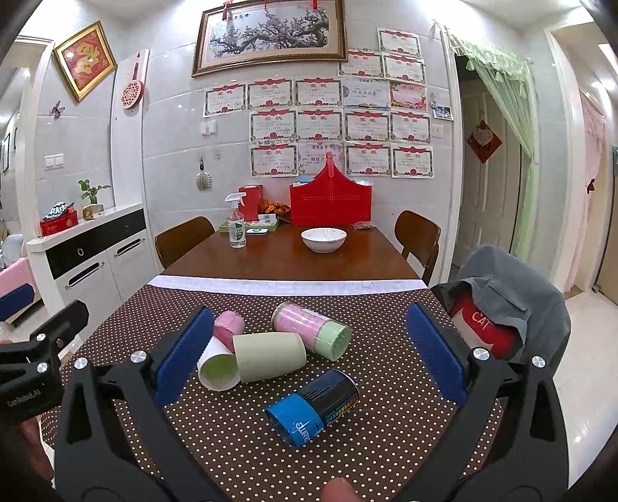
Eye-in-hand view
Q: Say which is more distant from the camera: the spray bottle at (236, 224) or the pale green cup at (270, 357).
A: The spray bottle
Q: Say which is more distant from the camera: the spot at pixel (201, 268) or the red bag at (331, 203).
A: The red bag at (331, 203)
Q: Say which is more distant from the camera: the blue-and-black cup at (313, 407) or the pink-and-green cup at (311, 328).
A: The pink-and-green cup
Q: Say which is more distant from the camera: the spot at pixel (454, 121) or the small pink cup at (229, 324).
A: The spot at pixel (454, 121)
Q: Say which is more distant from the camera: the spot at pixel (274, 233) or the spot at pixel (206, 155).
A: The spot at pixel (206, 155)
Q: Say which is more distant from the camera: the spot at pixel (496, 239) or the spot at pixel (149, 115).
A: The spot at pixel (496, 239)
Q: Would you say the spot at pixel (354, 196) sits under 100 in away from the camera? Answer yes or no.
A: Yes
